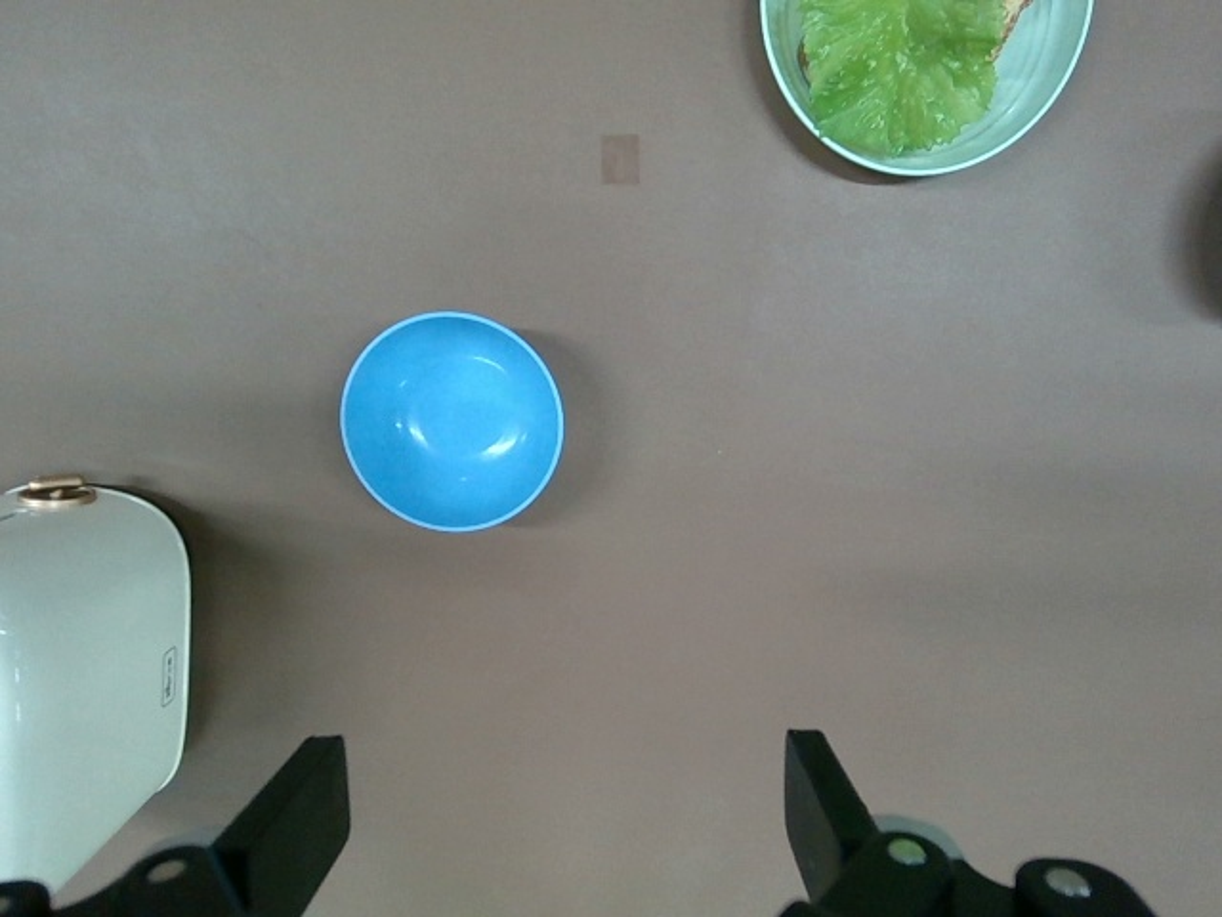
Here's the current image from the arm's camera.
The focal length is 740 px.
Judging by the image, how wide do you think the blue bowl seen at [451, 415] is? Measure in centimetres. Roughly is fine. Answer in a sentence. The true width of the blue bowl seen at [451, 415] is 13 cm.
Find the distance between the pale mint-green bowl seen at [1041, 52] and the camera. Measure in centimetres. Roughly is fine. Answer in a sentence. The camera sees the pale mint-green bowl seen at [1041, 52] at a depth of 45 cm.
distance from camera to the blue bowl seen at [451, 415]? Measure in centimetres. Roughly is fine. Answer in a sentence. The camera sees the blue bowl seen at [451, 415] at a depth of 50 cm.
